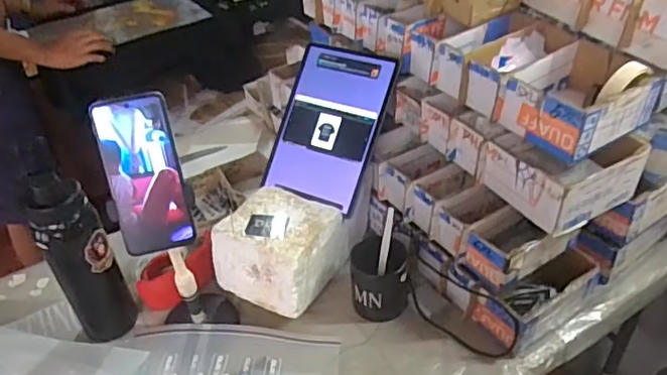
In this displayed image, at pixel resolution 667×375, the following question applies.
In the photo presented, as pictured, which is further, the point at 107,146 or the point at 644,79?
the point at 644,79

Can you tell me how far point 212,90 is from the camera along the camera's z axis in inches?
59.03

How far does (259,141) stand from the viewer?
4.164 feet

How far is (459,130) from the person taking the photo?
794 mm

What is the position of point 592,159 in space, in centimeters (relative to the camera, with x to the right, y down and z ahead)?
(33.1, -3.5, 72.9)

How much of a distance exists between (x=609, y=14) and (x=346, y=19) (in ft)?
1.38

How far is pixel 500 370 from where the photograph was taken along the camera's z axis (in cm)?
75.6

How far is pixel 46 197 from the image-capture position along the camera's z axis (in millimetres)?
683

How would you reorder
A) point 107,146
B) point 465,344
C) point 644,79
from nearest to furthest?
point 107,146 → point 644,79 → point 465,344

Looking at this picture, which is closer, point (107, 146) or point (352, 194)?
point (107, 146)

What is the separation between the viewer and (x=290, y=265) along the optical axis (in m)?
0.75

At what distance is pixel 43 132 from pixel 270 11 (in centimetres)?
84.4

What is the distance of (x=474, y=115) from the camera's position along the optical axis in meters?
0.81

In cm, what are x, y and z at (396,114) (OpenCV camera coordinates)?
(10.1, -11.7, 91.8)

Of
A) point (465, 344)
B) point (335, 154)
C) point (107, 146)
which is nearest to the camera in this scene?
point (107, 146)

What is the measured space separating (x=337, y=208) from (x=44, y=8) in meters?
1.27

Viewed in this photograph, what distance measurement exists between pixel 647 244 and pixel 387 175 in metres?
0.41

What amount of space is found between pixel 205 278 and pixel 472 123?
1.496ft

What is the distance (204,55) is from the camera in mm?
1536

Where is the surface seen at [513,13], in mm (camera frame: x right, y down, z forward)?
(273, -263, 866)

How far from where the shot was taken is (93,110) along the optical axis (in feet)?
1.94

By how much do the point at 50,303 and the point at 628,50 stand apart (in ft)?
3.09
